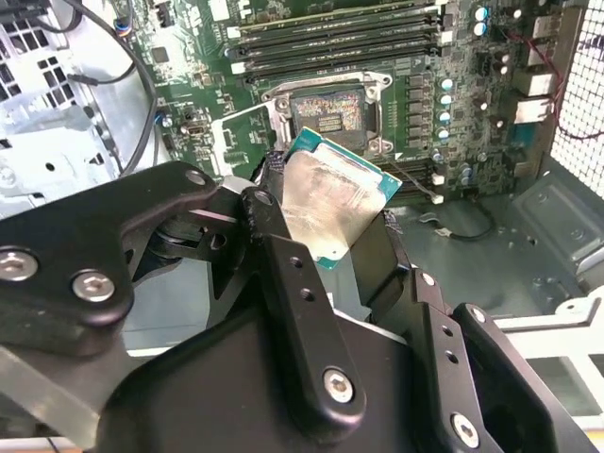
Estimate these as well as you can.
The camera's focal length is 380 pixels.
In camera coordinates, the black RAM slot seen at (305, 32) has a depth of 0.268 m.
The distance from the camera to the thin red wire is 0.262 m.
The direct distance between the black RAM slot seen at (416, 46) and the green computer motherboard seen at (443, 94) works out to 0.043 m.
